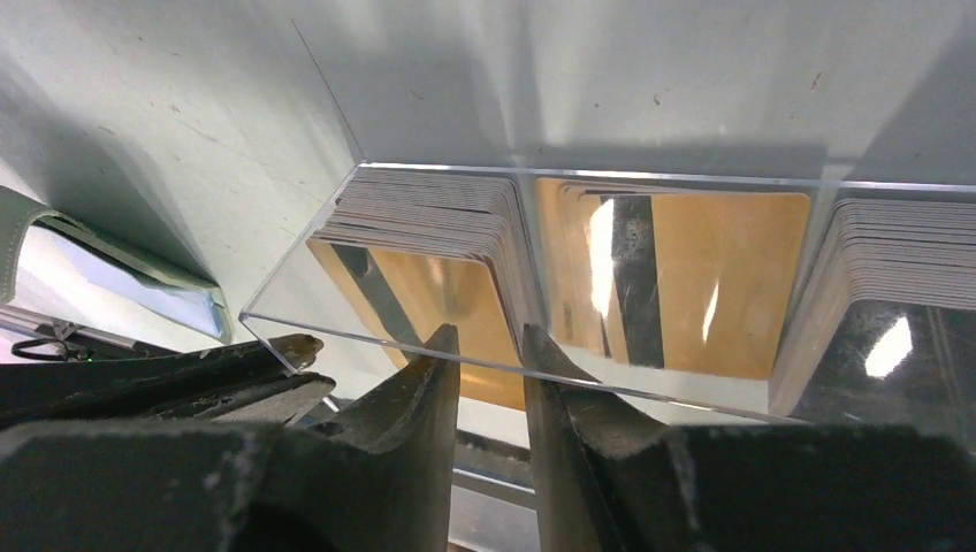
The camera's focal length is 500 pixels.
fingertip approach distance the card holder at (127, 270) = 6 cm
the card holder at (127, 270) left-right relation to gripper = left
